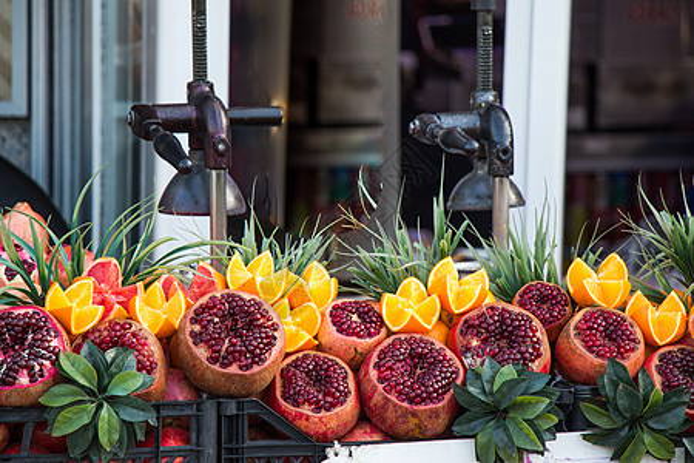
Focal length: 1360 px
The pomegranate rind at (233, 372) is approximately 0.1 m in width.
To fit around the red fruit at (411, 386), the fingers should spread 0.1 m.
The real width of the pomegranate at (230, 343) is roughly 0.1 m.
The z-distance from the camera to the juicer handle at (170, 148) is 1.5 m.
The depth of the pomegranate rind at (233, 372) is 1.3 m.
